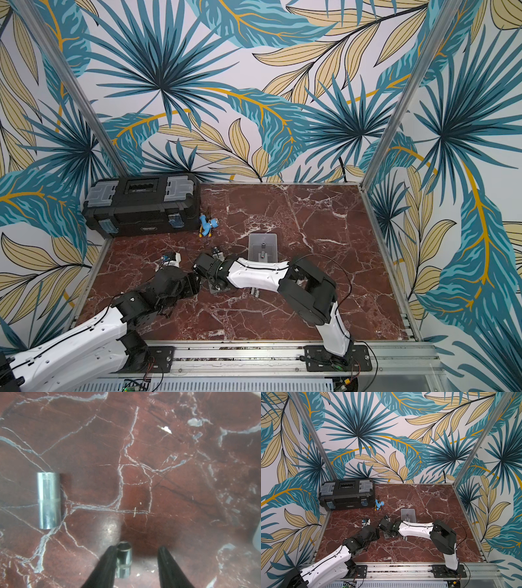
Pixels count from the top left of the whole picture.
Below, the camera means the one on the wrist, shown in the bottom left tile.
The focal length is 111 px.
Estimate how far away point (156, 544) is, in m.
0.11
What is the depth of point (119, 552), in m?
0.11
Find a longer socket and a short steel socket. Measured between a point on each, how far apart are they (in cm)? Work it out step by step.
Longer socket: at (48, 500), depth ≈ 9.9 cm
Short steel socket: at (123, 562), depth ≈ 10.5 cm
Offset in the image plane ≈ 8.7 cm
Depth offset = 10.5 - 9.9 = 0.6 cm
Total distance = sqrt(offset in the image plane^2 + depth offset^2) = sqrt(8.7^2 + 0.6^2) = 8.7 cm
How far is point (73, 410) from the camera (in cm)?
10.7
